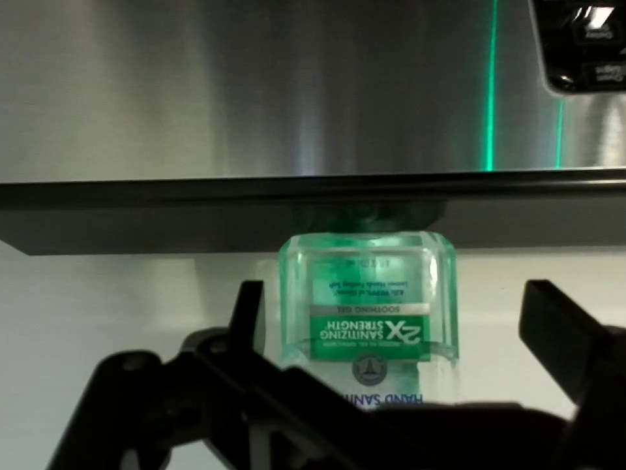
camera depth of the stove at 144,98: 7.6 inches
point 496,53 distance from the stove at 144,98: 5.7 inches
point 595,34 to point 86,230 dist: 9.0 inches
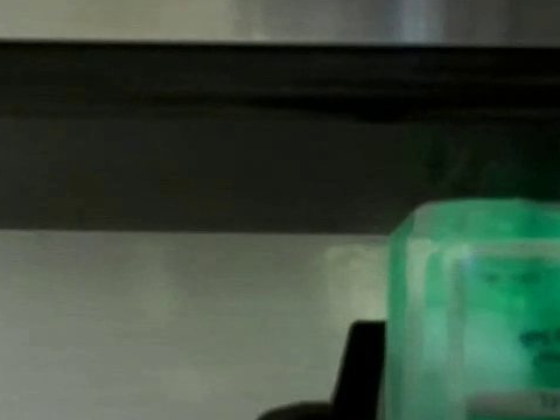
camera depth of point 124,63: 4.9 inches
point 391,358 distance from point 539,214: 1.3 inches
point 174,364 to point 412,349 dist: 4.2 inches
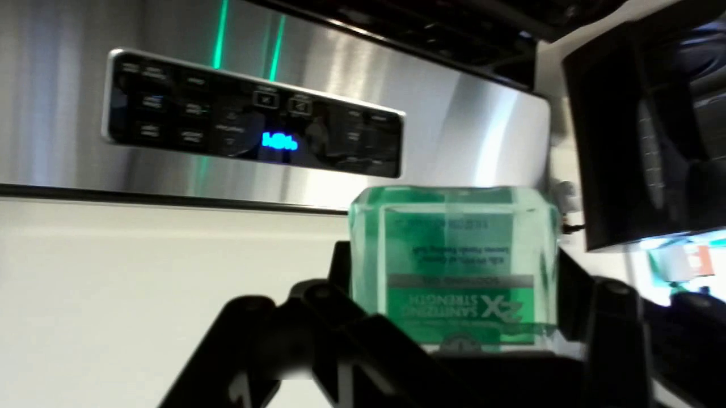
camera depth of the bottle at 454,244: 5.1 inches
the bottle at 454,244 distance from point 19,373: 15.8 inches
point 220,170 to point 414,298 dist: 9.7 inches
